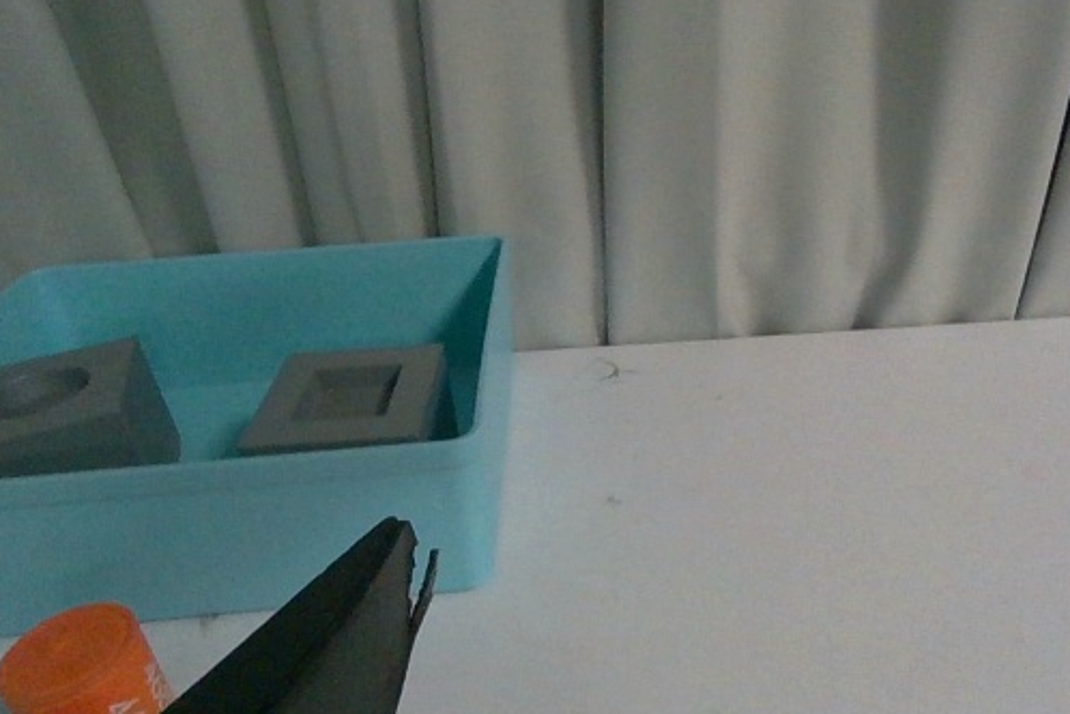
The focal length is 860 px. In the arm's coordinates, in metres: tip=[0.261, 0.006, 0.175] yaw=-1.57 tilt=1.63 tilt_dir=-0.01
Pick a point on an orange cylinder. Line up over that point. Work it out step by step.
Orange cylinder: at (80, 682)
Spot straight below the gripper: below the image
Error right in the image: about -0.218 m
Error up in the image: about 0.134 m
Image right, in the arm's axes = (cos(yaw), sin(yaw)) = (cos(-1.57), sin(-1.57)) = (0.001, -1.000)
Image up, in the arm's axes = (-sin(yaw), cos(yaw)) = (1.000, 0.001)
Move = error right * image right + error up * image up = -0.218 * (0.001, -1.000) + 0.134 * (1.000, 0.001) = (0.134, 0.218) m
New position = tip + move = (0.261, 0.006) + (0.134, 0.218) = (0.395, 0.224) m
Distance to move = sqrt(0.134^2 + 0.218^2) = 0.256 m
Lined up already (within 0.02 m)? 0.256 >= 0.02, so no
